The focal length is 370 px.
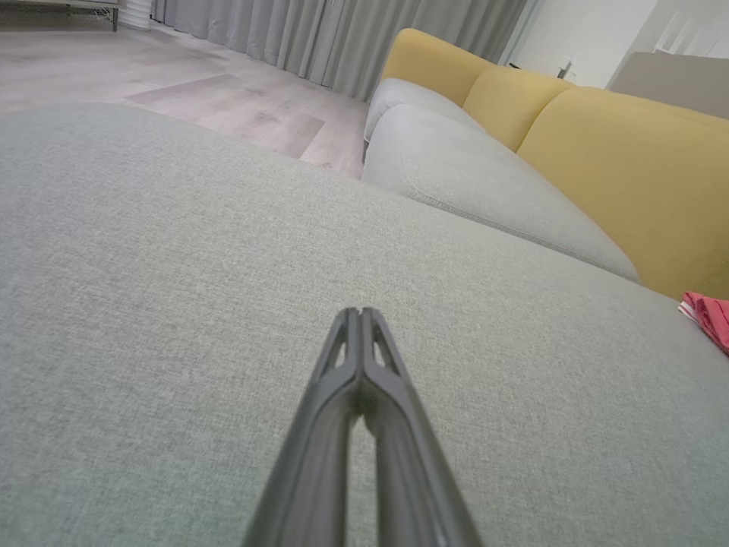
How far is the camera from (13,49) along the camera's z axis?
1.46 m

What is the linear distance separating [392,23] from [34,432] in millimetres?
3693

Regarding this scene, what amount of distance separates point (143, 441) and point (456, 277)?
24.7 cm

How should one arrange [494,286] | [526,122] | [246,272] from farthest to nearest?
[526,122], [494,286], [246,272]

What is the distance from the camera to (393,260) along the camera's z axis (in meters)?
0.30

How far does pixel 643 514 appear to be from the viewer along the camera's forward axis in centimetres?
18.5

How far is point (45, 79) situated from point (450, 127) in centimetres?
147.4

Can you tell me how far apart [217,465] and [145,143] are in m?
0.30

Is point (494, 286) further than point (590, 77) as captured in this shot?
No

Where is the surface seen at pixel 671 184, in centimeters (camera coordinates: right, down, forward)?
(68.1, -19.7, 82.1)

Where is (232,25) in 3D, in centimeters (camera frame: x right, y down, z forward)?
(-111.2, -209.6, 314.7)

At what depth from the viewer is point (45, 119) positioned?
1.007 feet

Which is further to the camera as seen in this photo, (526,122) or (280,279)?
(526,122)

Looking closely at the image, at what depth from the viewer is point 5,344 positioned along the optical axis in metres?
0.14

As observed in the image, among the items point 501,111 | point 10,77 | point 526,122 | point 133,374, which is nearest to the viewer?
point 133,374

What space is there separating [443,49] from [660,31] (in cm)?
127.1

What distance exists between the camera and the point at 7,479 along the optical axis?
0.11 m

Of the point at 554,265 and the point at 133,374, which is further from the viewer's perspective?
the point at 554,265

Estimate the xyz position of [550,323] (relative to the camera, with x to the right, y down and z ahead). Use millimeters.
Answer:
(153, 41, 305)

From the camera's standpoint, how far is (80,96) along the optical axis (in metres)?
1.30

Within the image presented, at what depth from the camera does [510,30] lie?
311.8 centimetres

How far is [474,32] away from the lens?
3132 millimetres

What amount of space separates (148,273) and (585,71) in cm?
231.2
